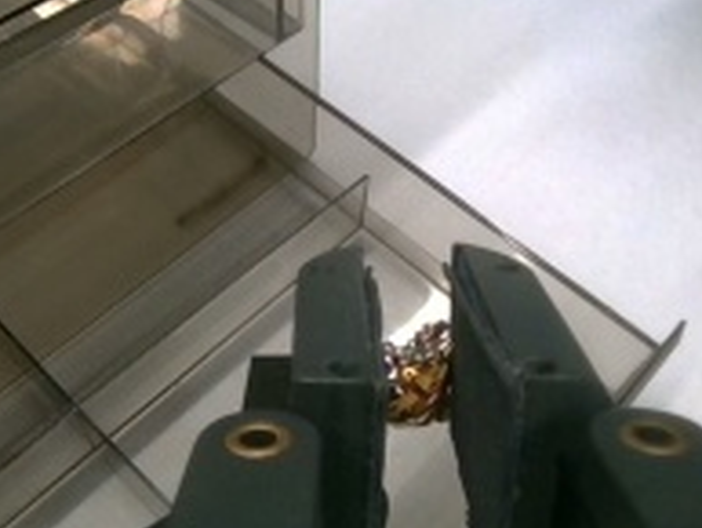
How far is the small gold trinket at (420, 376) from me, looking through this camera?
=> Approximately 9.3 centimeters.
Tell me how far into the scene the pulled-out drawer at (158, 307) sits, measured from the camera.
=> Approximately 16.4 centimeters.
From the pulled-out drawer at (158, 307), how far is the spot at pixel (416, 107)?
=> Approximately 8.5 centimeters.
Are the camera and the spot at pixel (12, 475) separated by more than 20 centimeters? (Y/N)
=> N.
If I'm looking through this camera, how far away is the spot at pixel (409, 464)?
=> Approximately 14.8 centimeters.
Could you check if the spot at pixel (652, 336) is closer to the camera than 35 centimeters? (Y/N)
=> Y.
